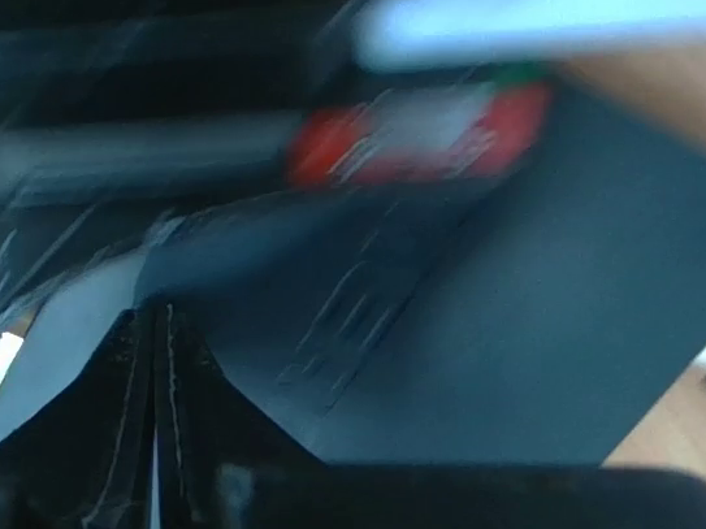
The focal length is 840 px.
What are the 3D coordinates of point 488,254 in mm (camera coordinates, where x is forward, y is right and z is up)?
(140, 20, 2)

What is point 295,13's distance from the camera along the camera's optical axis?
6.8 centimetres

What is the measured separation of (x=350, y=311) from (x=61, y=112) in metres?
0.082

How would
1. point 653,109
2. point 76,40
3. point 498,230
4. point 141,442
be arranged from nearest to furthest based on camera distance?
point 76,40
point 141,442
point 498,230
point 653,109

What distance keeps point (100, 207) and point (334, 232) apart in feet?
0.206

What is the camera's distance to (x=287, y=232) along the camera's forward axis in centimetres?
13.9

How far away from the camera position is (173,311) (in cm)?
14.1

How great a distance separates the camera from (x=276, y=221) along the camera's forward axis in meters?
0.139

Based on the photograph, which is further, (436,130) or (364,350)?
(364,350)

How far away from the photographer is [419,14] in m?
0.069

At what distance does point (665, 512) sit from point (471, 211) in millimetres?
104

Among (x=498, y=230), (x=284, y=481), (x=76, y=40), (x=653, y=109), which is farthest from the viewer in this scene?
(x=653, y=109)

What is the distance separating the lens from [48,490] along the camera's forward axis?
71mm

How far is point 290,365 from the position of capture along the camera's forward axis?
14.5cm

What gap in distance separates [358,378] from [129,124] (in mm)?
86

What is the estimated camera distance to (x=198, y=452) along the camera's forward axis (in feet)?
0.276

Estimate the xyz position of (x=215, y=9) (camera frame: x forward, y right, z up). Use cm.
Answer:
(6.8, -1.1, 2.1)

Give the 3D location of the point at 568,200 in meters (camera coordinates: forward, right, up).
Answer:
(0.140, 0.032, 0.010)

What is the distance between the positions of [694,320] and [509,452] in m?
0.035

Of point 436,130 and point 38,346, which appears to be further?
point 38,346

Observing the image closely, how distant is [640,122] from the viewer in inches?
5.50
